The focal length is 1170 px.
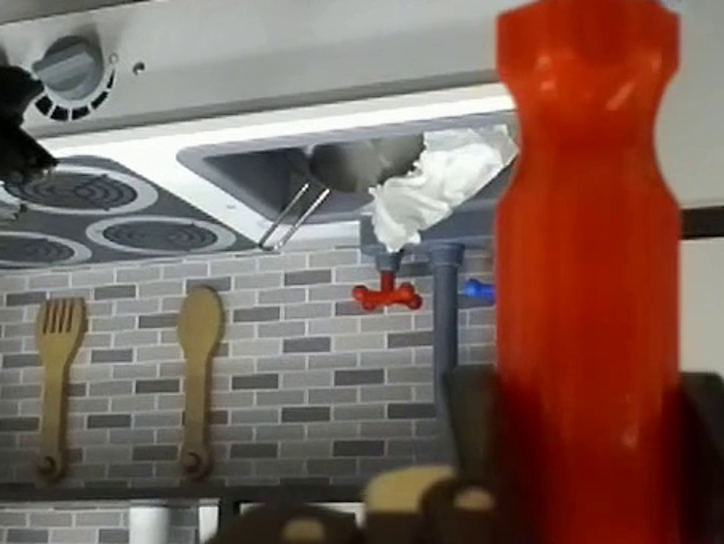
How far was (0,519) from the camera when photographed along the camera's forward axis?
1035 mm

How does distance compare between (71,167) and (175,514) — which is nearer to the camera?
(71,167)

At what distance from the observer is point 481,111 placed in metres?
0.683

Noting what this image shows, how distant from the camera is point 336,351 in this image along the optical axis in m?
0.978

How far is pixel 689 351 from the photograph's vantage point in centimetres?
60.3

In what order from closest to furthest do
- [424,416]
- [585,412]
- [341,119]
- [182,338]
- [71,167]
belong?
1. [585,412]
2. [341,119]
3. [71,167]
4. [424,416]
5. [182,338]

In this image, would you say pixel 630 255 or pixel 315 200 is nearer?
pixel 630 255

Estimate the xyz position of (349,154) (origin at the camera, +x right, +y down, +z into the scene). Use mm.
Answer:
(-9, -80, 808)

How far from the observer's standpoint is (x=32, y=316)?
109.4cm

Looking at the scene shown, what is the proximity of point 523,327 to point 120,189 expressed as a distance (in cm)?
71.9

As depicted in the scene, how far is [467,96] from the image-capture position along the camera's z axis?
0.677m

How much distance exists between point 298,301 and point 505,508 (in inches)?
34.60

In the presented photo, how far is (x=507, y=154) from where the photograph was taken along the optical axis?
785 millimetres

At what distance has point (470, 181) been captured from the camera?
81.3cm

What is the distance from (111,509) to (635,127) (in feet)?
2.991

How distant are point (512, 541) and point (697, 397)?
5.0cm

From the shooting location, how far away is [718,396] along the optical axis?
6.13 inches

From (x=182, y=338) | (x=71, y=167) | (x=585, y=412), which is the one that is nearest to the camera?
(x=585, y=412)

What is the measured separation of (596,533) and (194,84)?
0.639 m

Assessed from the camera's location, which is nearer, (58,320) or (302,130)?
(302,130)

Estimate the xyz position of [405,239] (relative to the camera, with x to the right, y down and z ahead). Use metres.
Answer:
(0.030, -0.022, 0.805)

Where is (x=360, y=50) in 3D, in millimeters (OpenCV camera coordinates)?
(-1, -134, 714)
